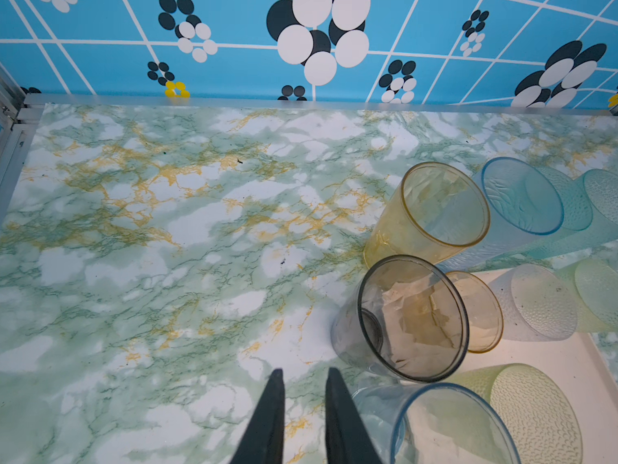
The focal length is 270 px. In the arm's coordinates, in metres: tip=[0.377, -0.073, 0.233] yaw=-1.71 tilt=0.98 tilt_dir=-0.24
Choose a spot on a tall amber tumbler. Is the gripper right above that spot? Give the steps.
Tall amber tumbler: pixel (443, 190)
Where the gripper would land: (270, 387)
Offset right in the image ≈ 0.157 m
Offset up in the image ≈ 0.159 m
Image right, in the arm's axes = (cos(yaw), sin(yaw)) = (cos(-1.71), sin(-1.71)) = (-0.139, -0.990)
Image up, in the arm's axes = (-sin(yaw), cos(yaw)) = (0.990, -0.139)
Move = offset right × image right + offset up × image up = 0.157 × (-0.139, -0.990) + 0.159 × (0.990, -0.139) = (0.136, -0.178) m
New position = tip + move = (0.377, -0.073) + (0.136, -0.178) = (0.513, -0.251) m
Distance to move = √(0.136² + (-0.178)²) = 0.224 m
Lined up (within 0.02 m)? 0.224 ≥ 0.02, so no
